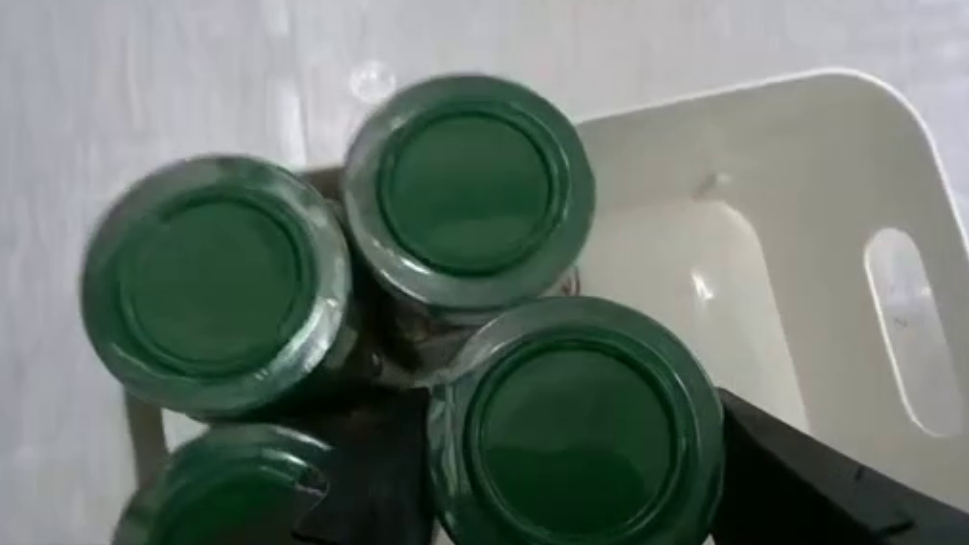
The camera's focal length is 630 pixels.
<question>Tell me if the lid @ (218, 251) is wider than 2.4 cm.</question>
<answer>Yes</answer>
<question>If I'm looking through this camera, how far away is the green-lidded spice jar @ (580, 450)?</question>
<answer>That's 8.5 cm.</answer>
